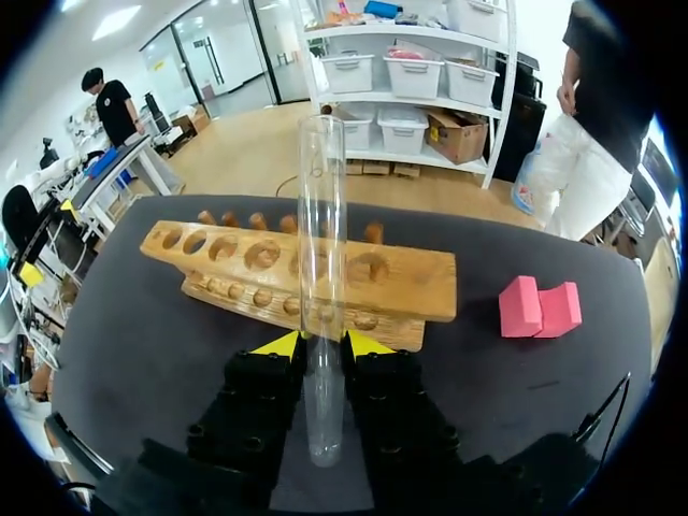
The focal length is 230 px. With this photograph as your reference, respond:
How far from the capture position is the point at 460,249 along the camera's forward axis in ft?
0.666

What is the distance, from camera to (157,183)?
1257mm

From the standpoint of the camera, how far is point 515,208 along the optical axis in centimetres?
113.4

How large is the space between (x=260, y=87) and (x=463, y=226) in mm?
4567

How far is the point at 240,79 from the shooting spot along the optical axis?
3183mm

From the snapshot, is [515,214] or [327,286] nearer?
[327,286]

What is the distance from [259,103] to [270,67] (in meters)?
0.741

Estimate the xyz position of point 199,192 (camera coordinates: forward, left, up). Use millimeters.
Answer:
(1791, 1196, 528)

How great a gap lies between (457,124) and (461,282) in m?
1.296

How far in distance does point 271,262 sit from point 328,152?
0.220ft

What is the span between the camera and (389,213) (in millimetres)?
243

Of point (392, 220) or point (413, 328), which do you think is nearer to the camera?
point (413, 328)

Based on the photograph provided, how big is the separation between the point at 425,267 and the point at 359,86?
1299 millimetres

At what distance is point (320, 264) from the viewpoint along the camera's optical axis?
0.328 ft

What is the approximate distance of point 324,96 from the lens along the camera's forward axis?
110.0 cm

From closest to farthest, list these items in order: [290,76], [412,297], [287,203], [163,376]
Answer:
[412,297]
[163,376]
[287,203]
[290,76]

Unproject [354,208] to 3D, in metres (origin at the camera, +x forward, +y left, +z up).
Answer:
(0.253, -0.027, 0.048)

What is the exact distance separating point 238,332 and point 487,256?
0.838 ft

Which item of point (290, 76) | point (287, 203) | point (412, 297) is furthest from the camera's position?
point (290, 76)

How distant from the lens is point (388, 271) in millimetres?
107

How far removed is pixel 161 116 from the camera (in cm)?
236.3

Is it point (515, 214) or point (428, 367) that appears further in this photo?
point (515, 214)

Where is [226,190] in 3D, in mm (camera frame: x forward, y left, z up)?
(1715, 866, 499)
